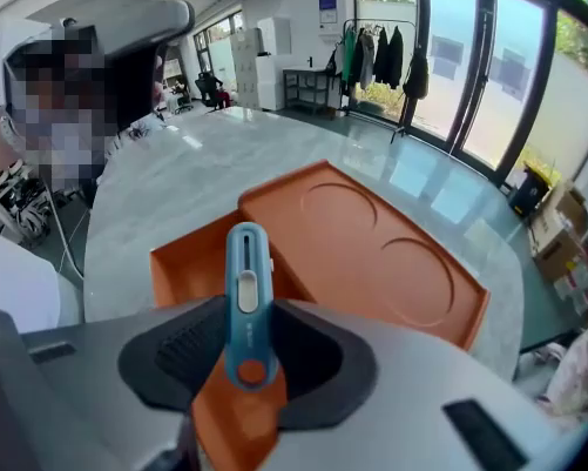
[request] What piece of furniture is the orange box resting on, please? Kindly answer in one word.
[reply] Table
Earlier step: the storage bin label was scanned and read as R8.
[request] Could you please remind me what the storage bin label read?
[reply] It read R8
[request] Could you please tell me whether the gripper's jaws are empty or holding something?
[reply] Holding something
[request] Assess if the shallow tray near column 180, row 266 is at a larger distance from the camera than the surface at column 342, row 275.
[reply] Yes.
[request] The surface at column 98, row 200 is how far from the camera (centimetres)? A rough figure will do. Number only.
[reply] 28
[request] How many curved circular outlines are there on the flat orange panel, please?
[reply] There are two curved circular outlines.
